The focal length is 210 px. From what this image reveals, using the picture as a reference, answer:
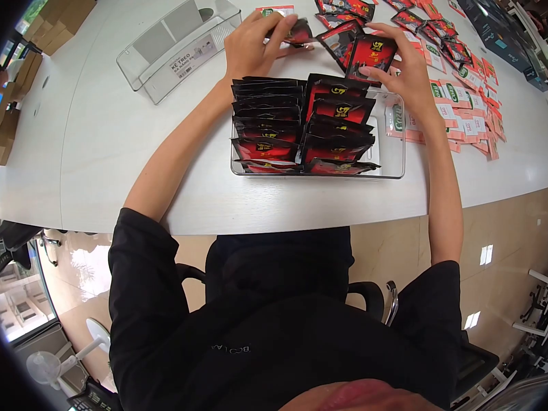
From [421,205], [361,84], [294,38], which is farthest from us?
[421,205]

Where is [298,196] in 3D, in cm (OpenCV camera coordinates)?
(3.3, -1.3, 29.1)

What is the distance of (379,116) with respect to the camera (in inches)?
11.01

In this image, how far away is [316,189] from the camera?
0.29 m

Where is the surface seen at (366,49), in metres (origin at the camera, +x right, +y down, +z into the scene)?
(0.126, -0.220, 0.215)

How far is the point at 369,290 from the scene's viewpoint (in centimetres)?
49.0

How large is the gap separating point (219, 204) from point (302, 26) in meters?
0.27

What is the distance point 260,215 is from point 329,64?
0.27 metres

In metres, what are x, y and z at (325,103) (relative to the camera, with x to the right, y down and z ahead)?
(0.053, -0.108, 0.201)

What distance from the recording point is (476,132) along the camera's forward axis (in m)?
0.25

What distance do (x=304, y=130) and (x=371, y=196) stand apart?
0.512ft

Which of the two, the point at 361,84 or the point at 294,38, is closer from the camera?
the point at 361,84

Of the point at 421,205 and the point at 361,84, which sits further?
the point at 421,205

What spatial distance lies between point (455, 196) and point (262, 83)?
31.7 cm

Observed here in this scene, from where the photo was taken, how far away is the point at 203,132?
0.26m

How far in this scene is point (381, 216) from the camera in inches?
11.48

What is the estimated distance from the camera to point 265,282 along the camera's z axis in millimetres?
462

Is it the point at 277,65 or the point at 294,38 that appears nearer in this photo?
the point at 294,38

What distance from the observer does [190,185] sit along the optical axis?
29.6 centimetres

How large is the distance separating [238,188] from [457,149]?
1.323 feet

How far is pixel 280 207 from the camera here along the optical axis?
11.53 inches

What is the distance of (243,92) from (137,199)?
19.4 centimetres

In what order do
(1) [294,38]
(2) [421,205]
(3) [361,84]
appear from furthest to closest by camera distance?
(2) [421,205], (1) [294,38], (3) [361,84]
